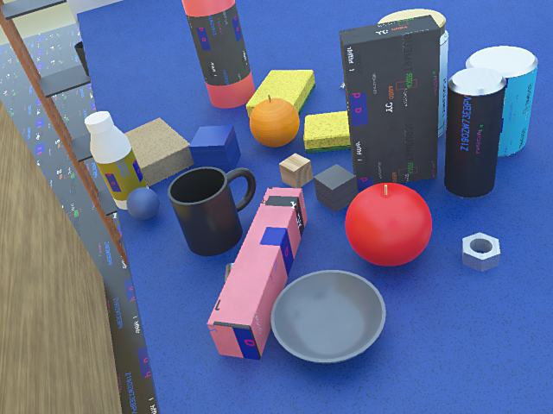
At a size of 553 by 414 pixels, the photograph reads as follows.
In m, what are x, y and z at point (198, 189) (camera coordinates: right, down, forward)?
(-0.089, -0.020, 0.587)

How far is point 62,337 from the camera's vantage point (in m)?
1.229

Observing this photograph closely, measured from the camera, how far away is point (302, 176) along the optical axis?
2.072ft

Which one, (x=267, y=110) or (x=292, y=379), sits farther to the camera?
(x=267, y=110)

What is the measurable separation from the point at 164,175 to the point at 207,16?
0.783 feet

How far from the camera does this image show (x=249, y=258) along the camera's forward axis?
0.490 m

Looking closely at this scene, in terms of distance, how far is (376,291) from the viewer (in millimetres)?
458

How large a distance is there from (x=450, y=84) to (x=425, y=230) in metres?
0.149

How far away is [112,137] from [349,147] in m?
0.298

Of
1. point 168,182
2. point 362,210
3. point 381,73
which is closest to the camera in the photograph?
point 362,210

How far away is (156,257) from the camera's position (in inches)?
23.01

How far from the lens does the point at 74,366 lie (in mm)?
1236

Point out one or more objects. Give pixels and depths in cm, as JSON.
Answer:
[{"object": "block", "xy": [215, 147], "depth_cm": 65.8}, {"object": "bowl", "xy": [328, 316], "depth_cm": 47.4}, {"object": "bottle", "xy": [114, 158], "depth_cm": 61.7}]

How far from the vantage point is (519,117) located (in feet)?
1.897

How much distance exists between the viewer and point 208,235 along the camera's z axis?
550 mm

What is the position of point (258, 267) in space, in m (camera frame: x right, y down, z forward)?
(-0.016, 0.057, 0.478)

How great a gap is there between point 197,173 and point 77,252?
1283 mm

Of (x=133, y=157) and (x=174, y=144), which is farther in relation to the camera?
(x=174, y=144)
